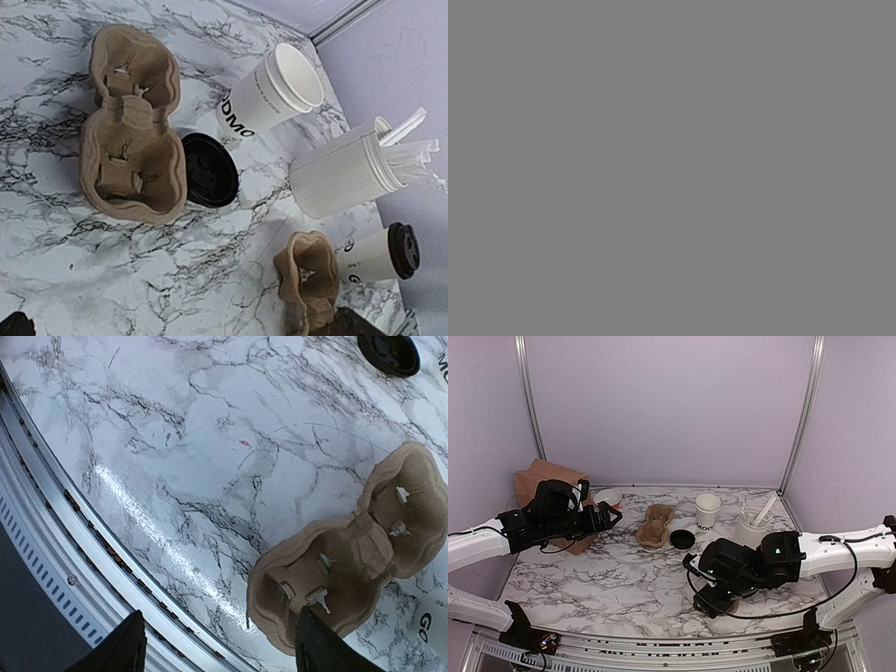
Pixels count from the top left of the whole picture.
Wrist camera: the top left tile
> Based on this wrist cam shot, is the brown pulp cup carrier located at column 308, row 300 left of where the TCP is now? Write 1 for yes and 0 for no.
0
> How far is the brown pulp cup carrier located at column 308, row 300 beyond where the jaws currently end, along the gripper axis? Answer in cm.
It's 21.4 cm.
